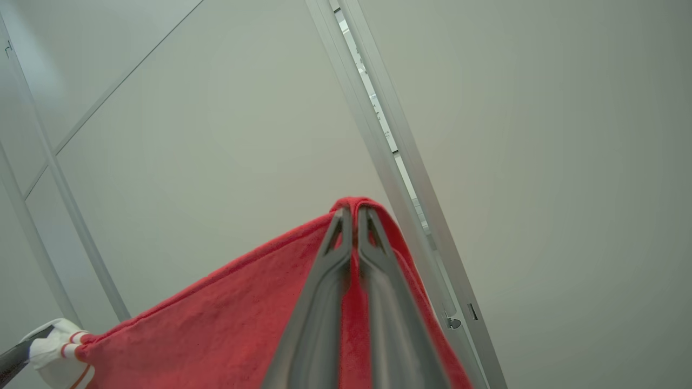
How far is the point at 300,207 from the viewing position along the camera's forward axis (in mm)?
562

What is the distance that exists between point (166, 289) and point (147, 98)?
52.9 centimetres

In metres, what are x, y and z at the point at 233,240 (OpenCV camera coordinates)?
(-0.272, 0.113, 0.639)

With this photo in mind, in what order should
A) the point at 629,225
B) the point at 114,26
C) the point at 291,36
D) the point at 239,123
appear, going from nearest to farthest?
1. the point at 629,225
2. the point at 291,36
3. the point at 239,123
4. the point at 114,26

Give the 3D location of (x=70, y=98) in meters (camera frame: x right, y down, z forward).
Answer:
(-0.834, -0.288, 0.759)

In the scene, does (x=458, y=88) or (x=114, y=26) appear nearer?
(x=458, y=88)

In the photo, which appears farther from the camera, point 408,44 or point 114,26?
point 114,26

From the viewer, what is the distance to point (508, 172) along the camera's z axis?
429 mm

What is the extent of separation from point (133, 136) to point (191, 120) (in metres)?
0.22

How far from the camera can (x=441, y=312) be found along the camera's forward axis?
50.2 cm

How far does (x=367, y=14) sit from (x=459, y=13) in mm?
153

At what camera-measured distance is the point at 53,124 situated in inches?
31.88

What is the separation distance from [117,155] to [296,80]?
1.980 ft

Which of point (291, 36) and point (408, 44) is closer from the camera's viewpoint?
point (408, 44)

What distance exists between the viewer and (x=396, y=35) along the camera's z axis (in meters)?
0.46

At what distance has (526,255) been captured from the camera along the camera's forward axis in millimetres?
439

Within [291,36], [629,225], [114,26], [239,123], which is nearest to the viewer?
[629,225]

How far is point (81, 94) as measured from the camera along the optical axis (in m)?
0.74

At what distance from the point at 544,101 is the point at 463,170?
15.5cm

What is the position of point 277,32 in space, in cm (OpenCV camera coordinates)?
(-13.6, -31.9, 51.8)

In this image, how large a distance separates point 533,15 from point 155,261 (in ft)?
3.34

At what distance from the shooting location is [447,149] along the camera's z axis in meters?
0.46

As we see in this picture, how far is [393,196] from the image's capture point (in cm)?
49.7
